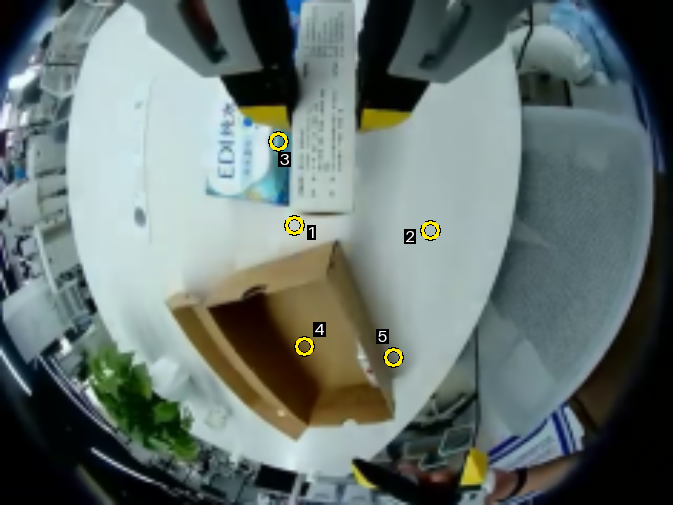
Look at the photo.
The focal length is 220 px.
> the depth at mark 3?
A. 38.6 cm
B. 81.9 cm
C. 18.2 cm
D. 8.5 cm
C
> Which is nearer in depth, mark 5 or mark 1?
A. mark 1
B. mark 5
A
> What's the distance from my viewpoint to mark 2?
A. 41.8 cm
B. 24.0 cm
B
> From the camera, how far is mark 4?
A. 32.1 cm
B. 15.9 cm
A
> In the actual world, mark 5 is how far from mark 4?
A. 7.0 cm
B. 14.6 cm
B
